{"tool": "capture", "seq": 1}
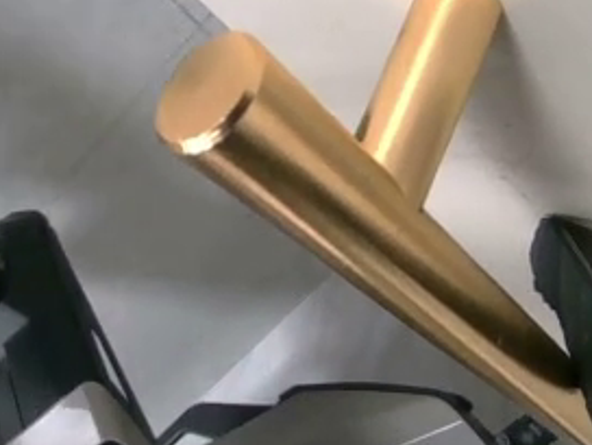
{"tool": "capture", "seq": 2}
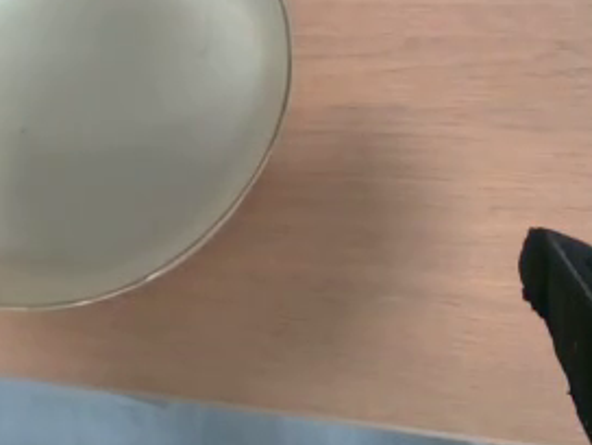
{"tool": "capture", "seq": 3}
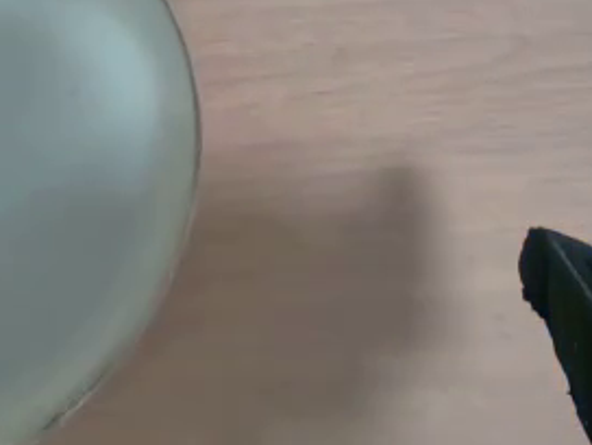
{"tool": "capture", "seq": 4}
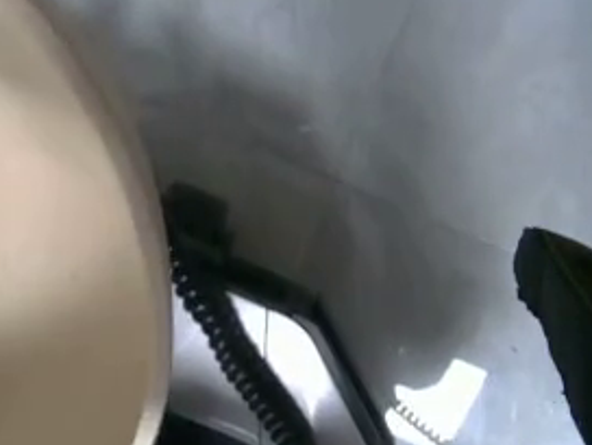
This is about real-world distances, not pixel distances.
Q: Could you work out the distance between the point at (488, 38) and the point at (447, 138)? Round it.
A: Best guess: 3 in.
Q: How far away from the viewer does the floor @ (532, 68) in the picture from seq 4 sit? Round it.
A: Estimated at 24 in.
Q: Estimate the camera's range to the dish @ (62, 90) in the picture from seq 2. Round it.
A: Maybe 9 in.
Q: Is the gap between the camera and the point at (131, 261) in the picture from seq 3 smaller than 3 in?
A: No.
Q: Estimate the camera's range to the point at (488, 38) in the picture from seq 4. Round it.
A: Around 24 in.
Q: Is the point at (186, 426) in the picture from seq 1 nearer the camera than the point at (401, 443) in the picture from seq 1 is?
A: No.
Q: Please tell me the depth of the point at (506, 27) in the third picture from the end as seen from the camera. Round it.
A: It's about 10 in away.
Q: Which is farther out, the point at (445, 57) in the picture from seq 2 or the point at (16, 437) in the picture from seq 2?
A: Probably the point at (16, 437) in the picture from seq 2.
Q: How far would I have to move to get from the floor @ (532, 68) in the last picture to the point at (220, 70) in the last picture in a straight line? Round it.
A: Roughly 10 in.
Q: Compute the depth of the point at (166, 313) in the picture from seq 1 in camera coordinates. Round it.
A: It's 34 in away.
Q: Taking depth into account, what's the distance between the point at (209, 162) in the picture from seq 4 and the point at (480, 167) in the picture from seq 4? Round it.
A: About 9 in.
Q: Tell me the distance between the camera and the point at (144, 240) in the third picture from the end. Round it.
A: I'd say 9 in.
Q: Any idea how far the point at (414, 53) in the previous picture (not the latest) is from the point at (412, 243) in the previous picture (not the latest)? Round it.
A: Estimated: 2 in.
